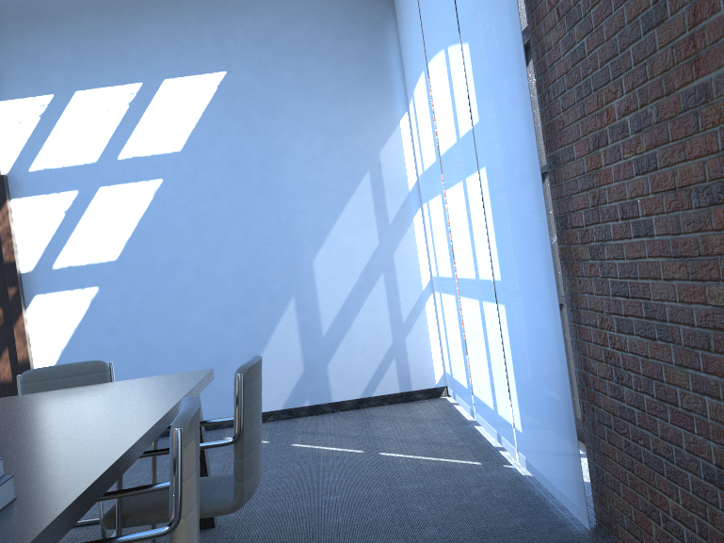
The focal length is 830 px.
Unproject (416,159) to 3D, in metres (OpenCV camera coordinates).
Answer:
(0.47, -0.96, 7.19)

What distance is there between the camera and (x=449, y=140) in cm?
547

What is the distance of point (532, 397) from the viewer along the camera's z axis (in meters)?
4.17

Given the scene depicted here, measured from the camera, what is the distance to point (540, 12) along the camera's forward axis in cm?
342

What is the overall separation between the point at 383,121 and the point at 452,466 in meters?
3.42

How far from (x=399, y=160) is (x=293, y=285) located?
1.44m

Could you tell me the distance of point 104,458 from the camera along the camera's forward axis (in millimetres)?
2373

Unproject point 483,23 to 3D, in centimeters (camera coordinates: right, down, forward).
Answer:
(59, -121, 409)

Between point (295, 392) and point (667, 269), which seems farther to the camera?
point (295, 392)

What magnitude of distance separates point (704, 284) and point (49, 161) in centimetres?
614

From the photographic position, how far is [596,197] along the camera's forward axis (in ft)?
10.1

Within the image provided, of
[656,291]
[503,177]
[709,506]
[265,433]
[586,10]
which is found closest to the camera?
[709,506]

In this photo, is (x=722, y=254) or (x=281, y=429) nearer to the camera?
(x=722, y=254)

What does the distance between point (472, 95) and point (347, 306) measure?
10.1 feet

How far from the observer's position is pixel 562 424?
368 centimetres

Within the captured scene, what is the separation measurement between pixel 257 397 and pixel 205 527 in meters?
1.22

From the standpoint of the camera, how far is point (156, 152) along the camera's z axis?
720 centimetres

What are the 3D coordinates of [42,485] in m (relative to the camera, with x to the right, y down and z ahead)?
(-0.82, 0.55, 2.13)

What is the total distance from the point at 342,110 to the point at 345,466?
3.31 m

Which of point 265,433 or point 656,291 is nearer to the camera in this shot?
point 656,291

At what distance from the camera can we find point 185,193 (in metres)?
7.21

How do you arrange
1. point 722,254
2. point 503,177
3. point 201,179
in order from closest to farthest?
1. point 722,254
2. point 503,177
3. point 201,179

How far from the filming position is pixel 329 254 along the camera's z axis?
23.9 feet
